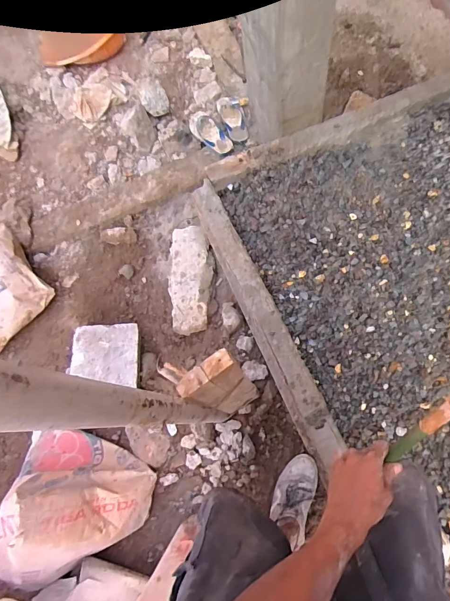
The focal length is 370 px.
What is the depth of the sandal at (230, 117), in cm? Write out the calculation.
Endpoints: (227, 97), (237, 143)
True span ≈ 20.2 cm
Span in pixels = √((237 − 227)² + (143 − 97)²) = 47 px
Depth = focal length × true span ÷ span in pixels = 370 × 20.2 ÷ 47 = 159.0 cm
